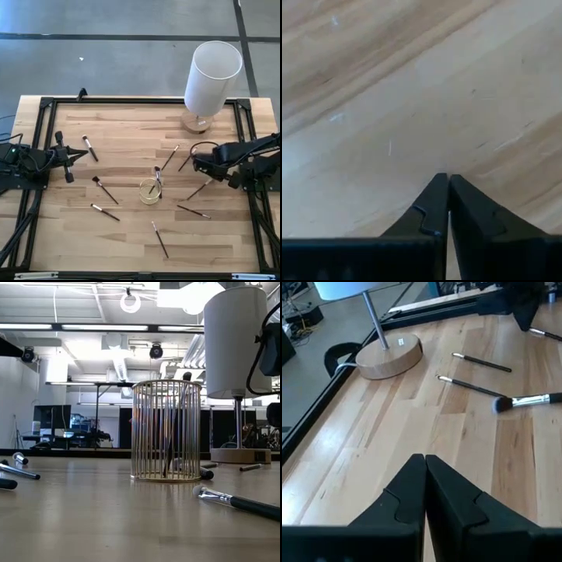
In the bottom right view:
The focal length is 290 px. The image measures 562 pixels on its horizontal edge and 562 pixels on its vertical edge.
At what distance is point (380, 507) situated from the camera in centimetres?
6.5

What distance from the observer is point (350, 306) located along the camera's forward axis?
4.65 meters

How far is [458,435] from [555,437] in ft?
0.37

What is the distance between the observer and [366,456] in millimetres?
402

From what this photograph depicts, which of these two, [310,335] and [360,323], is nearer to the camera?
[360,323]

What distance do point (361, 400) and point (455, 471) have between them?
0.45 meters

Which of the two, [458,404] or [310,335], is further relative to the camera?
[310,335]

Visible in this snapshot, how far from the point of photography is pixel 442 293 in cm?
172.6

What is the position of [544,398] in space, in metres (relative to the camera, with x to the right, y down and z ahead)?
(0.159, -0.031, 0.380)

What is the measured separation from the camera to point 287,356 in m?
3.44

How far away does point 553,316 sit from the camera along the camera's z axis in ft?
1.86

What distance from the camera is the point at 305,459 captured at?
43.4cm

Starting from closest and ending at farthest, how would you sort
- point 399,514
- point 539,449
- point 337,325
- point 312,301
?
point 399,514 → point 539,449 → point 337,325 → point 312,301

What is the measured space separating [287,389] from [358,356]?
8.305ft

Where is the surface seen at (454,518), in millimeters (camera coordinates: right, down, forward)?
(8, 23, 69)

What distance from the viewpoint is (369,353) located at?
23.63 inches

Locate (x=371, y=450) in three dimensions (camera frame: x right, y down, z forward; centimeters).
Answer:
(-7.4, 4.1, 40.9)

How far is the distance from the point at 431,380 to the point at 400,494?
44.6 centimetres

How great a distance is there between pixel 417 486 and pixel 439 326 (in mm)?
668

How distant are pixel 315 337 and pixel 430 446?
3990 millimetres

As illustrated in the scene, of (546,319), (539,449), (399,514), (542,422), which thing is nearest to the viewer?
(399,514)

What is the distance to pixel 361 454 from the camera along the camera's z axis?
40.6 cm

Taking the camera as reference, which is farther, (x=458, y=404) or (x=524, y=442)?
(x=458, y=404)
